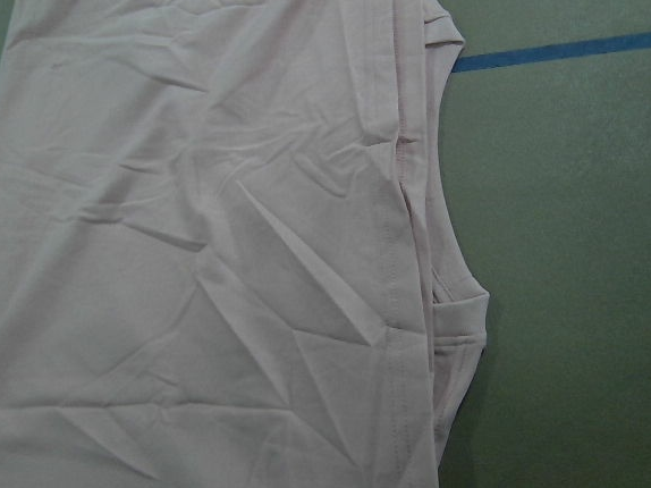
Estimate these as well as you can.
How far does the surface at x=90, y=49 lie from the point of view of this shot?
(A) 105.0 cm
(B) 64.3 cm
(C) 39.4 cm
(C) 39.4 cm
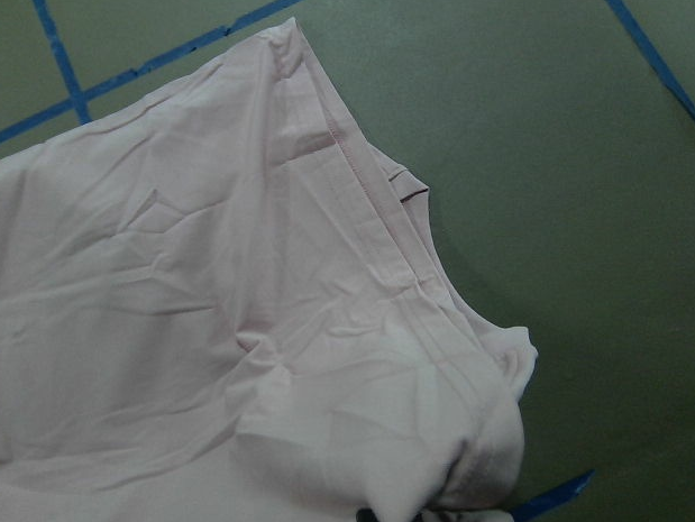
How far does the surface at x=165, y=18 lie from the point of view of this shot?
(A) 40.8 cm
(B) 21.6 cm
(A) 40.8 cm
